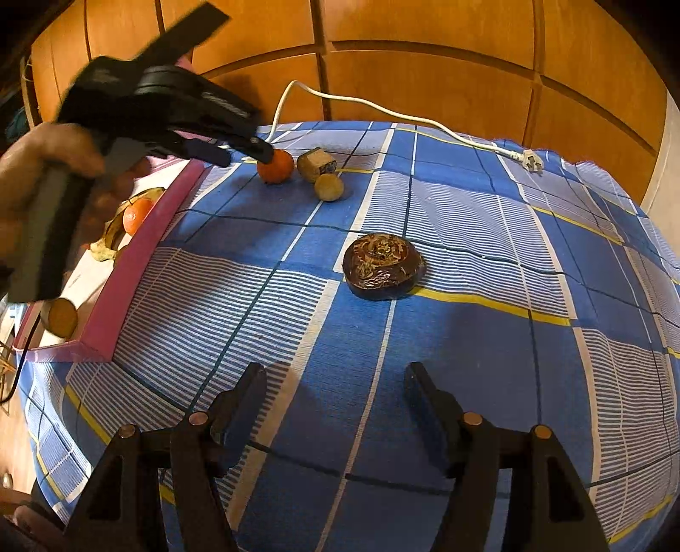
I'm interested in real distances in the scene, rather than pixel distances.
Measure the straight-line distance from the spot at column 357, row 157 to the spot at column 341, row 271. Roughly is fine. 191 mm.
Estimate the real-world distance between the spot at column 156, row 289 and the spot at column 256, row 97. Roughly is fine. 470 mm.
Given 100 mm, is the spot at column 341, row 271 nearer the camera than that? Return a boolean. False
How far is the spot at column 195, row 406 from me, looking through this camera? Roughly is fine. 108 mm.
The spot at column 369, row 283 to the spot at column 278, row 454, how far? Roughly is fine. 95 mm.
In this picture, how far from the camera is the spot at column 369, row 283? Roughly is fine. 137 mm.
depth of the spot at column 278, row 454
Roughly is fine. 95 mm.
